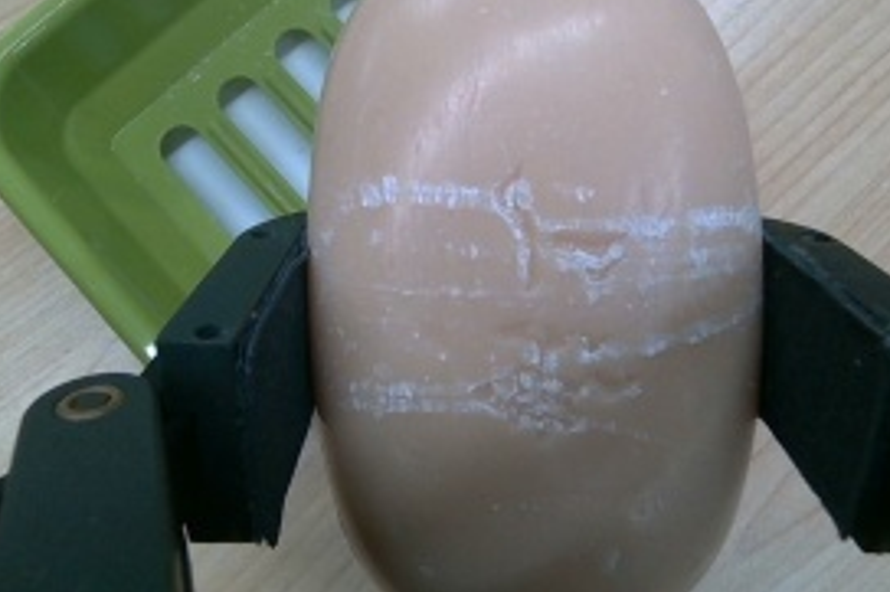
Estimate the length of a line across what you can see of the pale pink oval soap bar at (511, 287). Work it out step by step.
True span ≈ 5.1 cm
Opposite edges: (312, 287), (757, 287)
Apparent span = 757 − 312 = 445 px
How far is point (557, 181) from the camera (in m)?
0.072
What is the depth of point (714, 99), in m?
0.080
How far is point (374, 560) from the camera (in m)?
0.083
